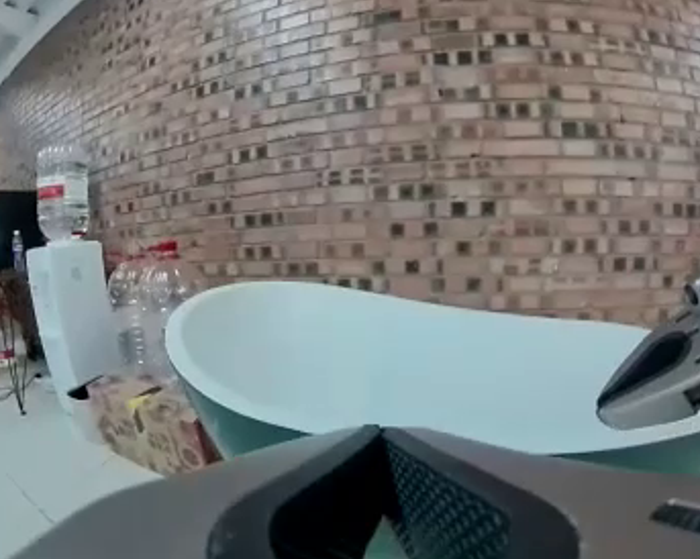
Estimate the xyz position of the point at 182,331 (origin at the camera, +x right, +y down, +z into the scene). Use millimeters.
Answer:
(-319, 100, 549)

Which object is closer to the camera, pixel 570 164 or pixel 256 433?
pixel 256 433

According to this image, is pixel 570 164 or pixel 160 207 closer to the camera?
pixel 570 164

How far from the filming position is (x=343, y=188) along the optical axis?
1.001 meters

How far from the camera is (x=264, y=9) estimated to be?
0.938m

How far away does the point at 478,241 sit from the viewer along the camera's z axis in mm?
918

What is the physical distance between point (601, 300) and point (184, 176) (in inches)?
64.51

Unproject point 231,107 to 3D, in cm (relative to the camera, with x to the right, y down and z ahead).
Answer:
(-46.3, -65.8, 105.2)

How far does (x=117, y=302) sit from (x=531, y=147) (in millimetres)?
1632

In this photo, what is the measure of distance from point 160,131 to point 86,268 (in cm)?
71.7

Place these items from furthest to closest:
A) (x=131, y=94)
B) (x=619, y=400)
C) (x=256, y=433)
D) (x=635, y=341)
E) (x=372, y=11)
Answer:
(x=131, y=94), (x=372, y=11), (x=635, y=341), (x=256, y=433), (x=619, y=400)

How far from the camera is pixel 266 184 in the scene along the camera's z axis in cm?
107.5

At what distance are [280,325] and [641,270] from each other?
1191 millimetres

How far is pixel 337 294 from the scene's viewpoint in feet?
3.320

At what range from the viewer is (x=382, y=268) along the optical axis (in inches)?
40.17

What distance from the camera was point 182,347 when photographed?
49.1cm

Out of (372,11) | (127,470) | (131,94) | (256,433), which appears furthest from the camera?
(131,94)

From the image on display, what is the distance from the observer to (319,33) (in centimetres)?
90.8

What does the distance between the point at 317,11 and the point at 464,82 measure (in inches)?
23.62

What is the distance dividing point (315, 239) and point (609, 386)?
37.59 inches

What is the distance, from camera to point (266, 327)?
0.856 metres

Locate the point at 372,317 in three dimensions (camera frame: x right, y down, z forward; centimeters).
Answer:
(7.2, 12.2, 98.0)

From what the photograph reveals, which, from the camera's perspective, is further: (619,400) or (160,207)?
(160,207)
